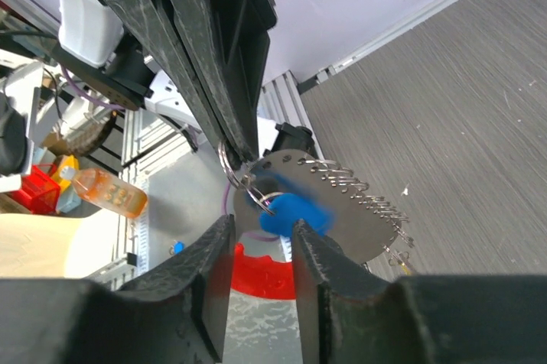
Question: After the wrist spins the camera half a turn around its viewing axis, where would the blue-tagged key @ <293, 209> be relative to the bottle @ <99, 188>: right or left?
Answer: left

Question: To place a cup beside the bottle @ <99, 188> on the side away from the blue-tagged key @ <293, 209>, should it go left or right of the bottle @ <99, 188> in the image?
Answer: left

